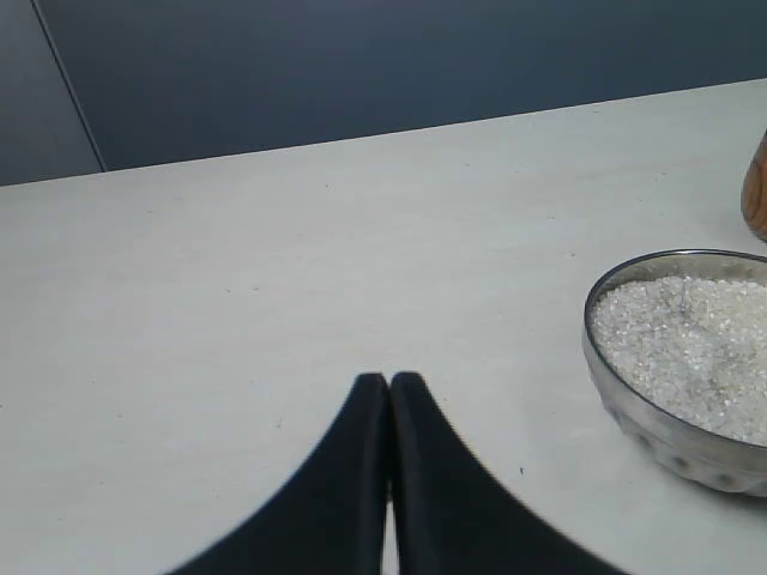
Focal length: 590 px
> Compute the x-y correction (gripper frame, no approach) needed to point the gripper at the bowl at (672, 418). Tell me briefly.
It's 130 mm to the right and 90 mm down.
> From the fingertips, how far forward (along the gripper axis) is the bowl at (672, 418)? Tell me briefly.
Estimated 127 mm.
